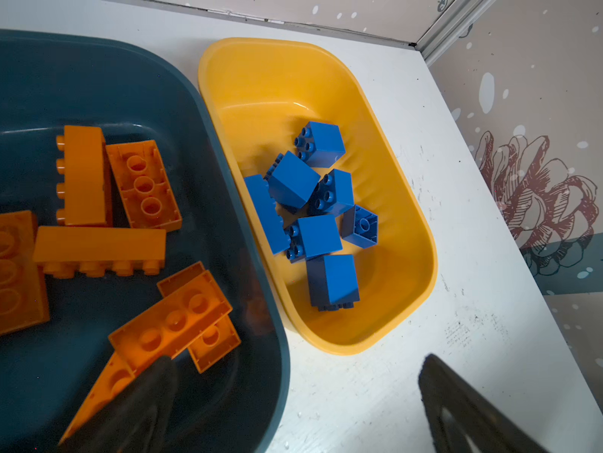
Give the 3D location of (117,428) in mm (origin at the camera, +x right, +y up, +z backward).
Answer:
(-48, -49, -66)

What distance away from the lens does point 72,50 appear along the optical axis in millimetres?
147

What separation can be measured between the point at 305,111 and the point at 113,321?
0.261 m

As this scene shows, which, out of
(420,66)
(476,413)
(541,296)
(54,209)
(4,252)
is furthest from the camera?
(420,66)

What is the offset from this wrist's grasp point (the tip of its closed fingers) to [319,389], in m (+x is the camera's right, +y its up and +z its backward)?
(0.018, -0.080, -0.123)

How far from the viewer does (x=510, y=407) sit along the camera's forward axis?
12.51 inches

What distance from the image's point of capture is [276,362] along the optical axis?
5.92 inches

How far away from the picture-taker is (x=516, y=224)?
0.496 metres

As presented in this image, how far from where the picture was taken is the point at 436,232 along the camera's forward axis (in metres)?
0.354

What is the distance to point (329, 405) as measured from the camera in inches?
8.61

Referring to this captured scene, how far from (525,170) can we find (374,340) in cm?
48.1

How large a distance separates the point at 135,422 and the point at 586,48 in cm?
62.2

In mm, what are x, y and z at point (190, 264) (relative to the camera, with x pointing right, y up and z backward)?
(-87, -27, -196)

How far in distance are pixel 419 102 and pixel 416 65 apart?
0.303 feet

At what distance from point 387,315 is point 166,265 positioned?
173mm

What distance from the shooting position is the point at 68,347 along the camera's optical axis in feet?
0.500

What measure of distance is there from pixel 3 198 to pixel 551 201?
681 mm

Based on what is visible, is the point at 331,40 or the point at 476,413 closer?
the point at 476,413

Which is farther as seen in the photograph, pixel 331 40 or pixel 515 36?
pixel 515 36

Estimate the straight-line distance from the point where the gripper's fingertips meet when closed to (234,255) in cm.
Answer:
9.5

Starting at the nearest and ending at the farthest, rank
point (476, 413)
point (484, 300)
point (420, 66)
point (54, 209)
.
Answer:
point (476, 413) < point (54, 209) < point (484, 300) < point (420, 66)

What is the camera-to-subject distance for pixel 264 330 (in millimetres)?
162

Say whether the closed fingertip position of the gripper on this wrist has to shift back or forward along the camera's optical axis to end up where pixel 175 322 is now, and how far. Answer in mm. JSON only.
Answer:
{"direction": "forward", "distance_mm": 66}

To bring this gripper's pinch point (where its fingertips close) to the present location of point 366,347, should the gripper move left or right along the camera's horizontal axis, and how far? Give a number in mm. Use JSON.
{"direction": "right", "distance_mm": 47}

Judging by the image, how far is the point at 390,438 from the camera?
9.24 inches

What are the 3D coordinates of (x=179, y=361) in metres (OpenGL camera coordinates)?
(-0.085, -0.087, -0.176)

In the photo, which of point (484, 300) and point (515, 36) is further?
point (515, 36)
